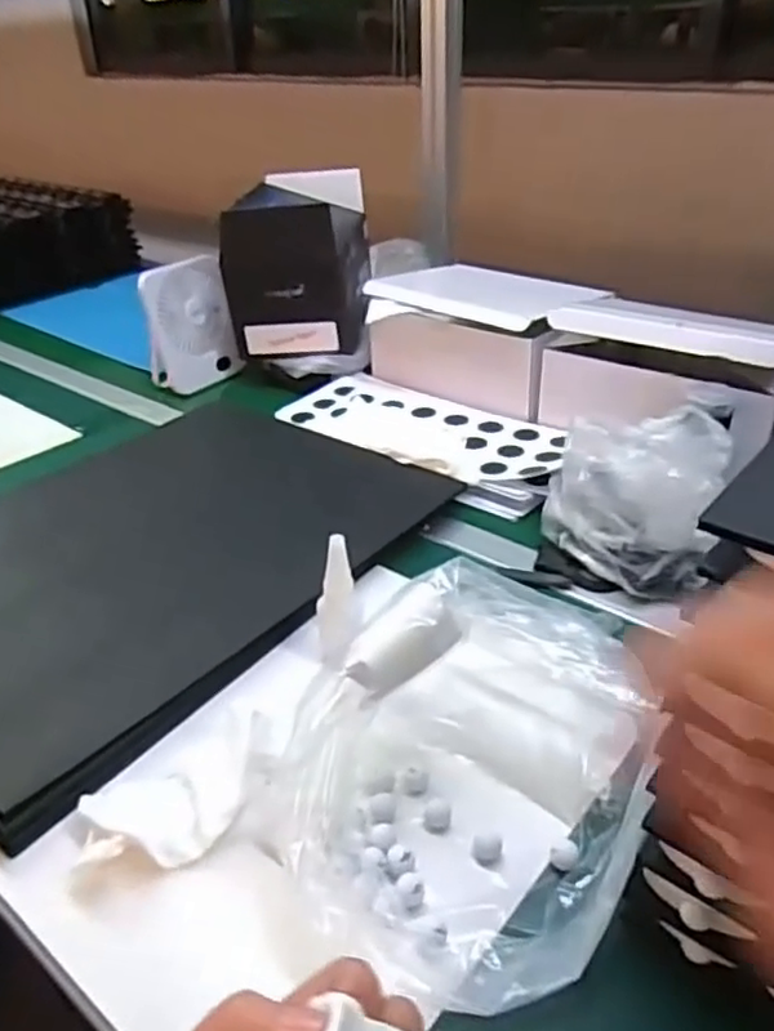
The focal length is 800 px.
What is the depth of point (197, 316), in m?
1.050
